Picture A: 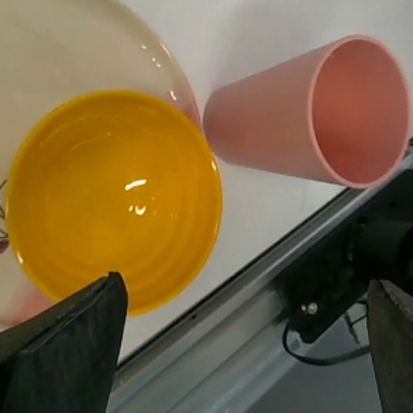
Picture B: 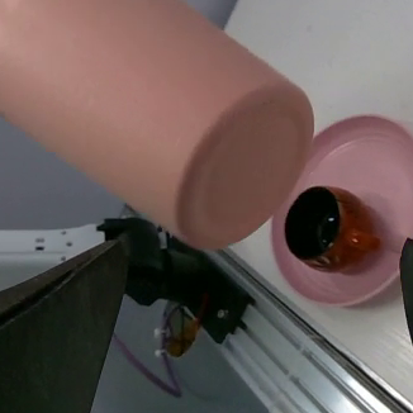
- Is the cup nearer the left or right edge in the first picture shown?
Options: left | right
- right
